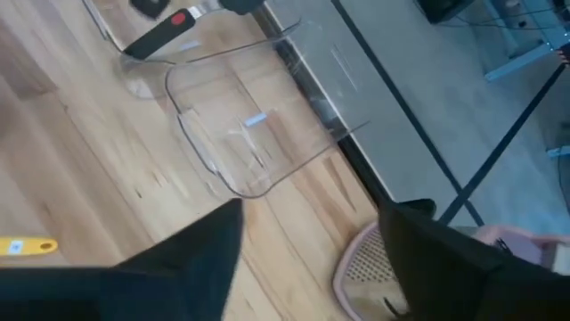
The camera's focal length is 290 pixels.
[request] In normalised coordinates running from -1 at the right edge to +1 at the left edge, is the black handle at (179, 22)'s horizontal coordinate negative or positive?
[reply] positive
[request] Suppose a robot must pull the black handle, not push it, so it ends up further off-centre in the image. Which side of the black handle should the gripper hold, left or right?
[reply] left
